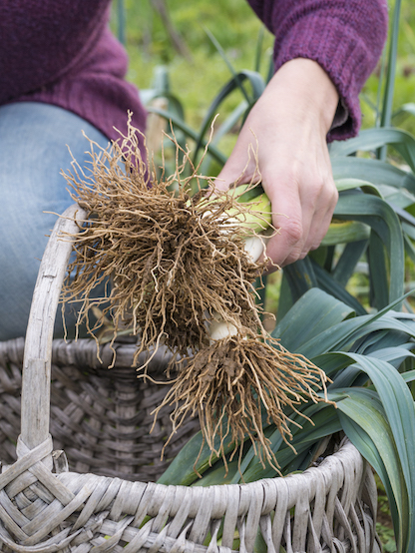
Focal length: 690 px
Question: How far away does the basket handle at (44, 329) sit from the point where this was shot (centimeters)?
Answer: Maybe 38.8 centimeters.

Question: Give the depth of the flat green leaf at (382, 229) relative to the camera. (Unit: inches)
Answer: The camera is 21.0 inches from the flat green leaf at (382, 229).

